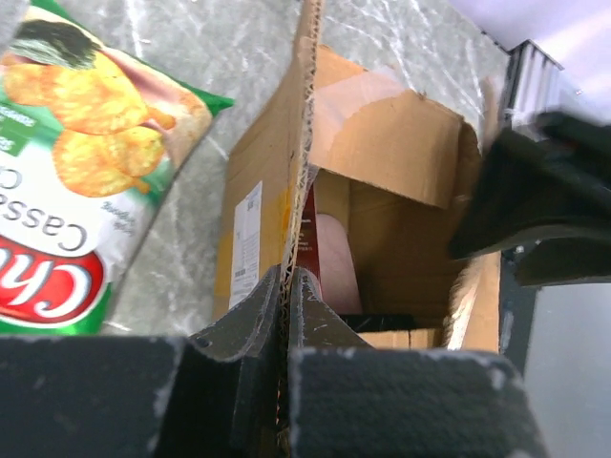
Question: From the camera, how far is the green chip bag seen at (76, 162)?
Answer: Roughly 0.254 meters

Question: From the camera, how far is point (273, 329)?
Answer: Roughly 0.090 meters

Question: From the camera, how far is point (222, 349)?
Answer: Roughly 0.070 meters

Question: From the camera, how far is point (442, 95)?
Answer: Roughly 0.532 meters

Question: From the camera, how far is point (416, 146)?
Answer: Roughly 0.254 meters

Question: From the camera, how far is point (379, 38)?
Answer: Roughly 0.500 meters

